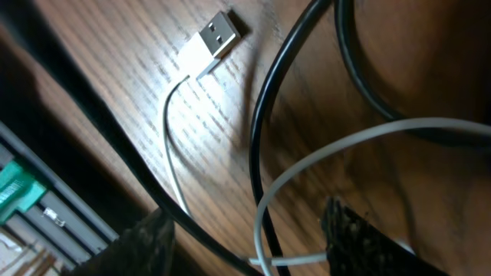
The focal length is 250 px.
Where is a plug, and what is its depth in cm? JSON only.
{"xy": [210, 43], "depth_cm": 10.1}
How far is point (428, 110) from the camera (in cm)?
9.6
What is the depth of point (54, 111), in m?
0.14
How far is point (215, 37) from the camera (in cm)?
10.0
